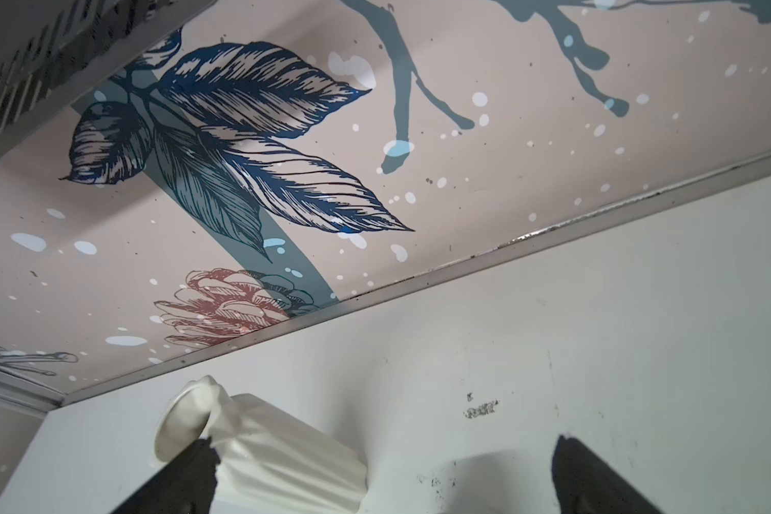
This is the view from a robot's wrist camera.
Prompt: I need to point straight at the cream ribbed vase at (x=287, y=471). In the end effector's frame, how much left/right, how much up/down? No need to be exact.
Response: Left by 7 cm, down by 14 cm.

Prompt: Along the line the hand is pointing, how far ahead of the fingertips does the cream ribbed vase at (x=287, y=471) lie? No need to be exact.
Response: Around 9 cm.

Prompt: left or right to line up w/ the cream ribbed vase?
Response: Left.

